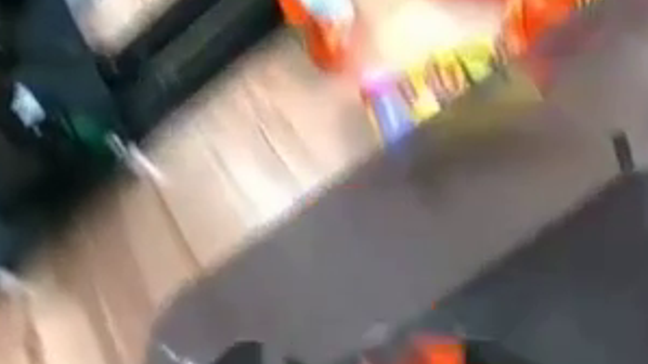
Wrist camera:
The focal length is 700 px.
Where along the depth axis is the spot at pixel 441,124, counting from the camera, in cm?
Depth: 29.4 centimeters.
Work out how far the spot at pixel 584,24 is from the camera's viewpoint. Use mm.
Close to 231 millimeters.
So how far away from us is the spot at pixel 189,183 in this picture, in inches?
14.9 inches from the camera.
